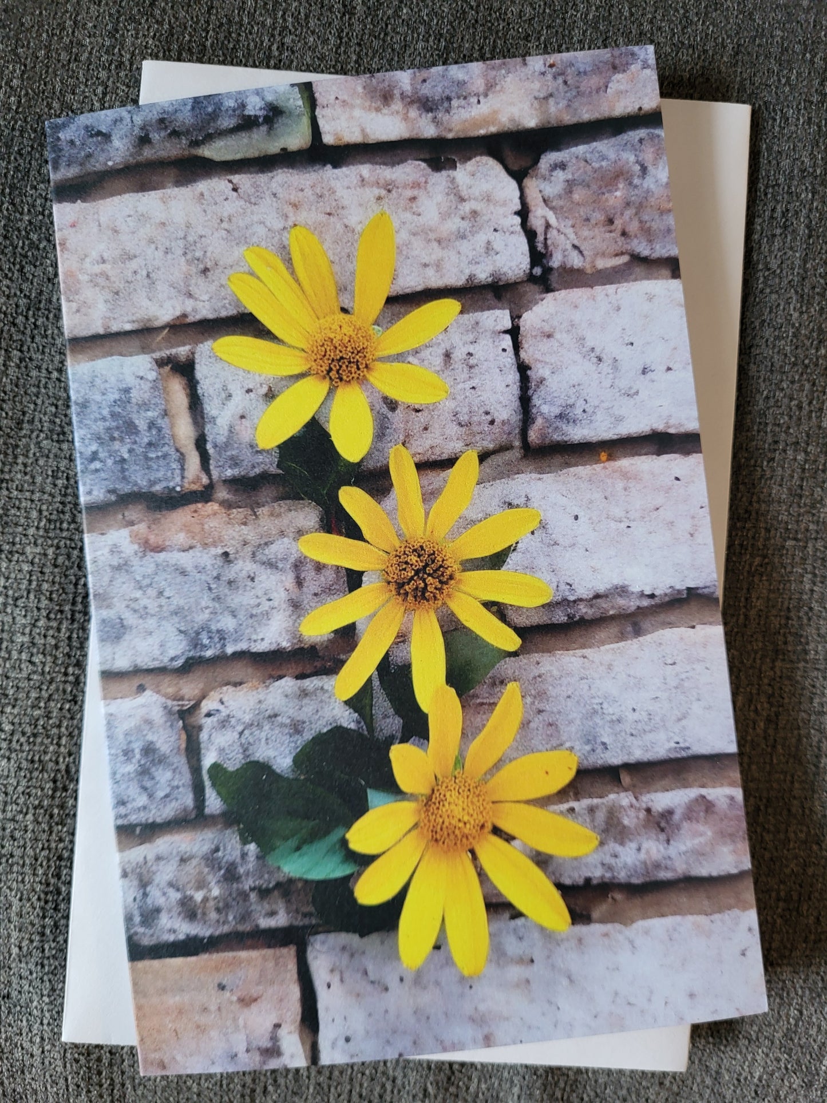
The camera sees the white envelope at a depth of 7.1 inches.
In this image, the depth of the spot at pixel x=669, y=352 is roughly 6.7 inches.
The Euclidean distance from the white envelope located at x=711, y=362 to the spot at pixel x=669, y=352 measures 0.6 inches.
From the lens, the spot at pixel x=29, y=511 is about 7.1 inches away.
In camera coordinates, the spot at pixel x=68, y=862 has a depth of 7.1 inches.
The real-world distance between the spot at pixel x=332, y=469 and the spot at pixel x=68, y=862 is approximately 3.9 inches.
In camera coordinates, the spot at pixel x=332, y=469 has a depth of 6.6 inches.
